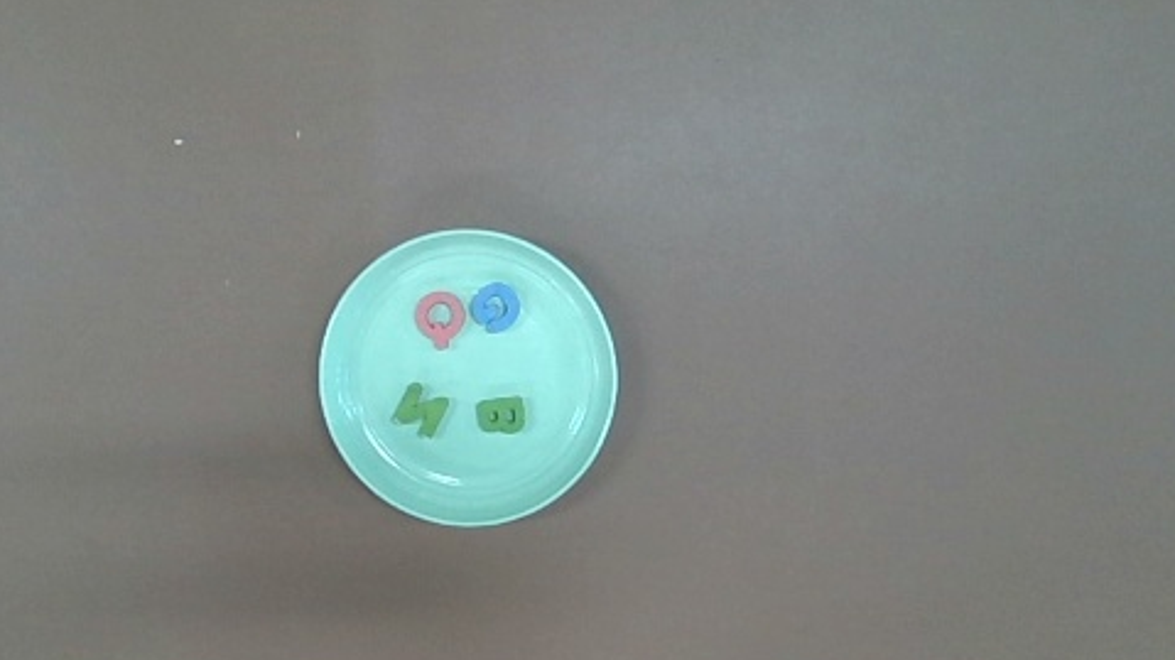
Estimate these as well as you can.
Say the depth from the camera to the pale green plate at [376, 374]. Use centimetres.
65.3 cm
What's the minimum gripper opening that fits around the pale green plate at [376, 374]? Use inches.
7.8 in
